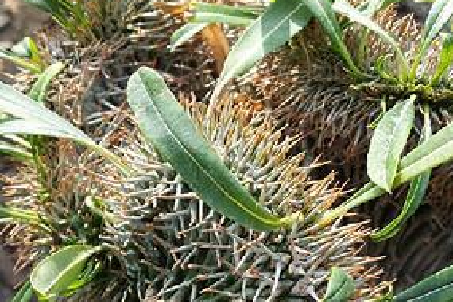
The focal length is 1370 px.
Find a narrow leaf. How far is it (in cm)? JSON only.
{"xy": [191, 151], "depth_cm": 53.4}
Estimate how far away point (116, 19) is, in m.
0.65
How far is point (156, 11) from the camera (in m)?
0.65
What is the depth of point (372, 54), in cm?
60.7
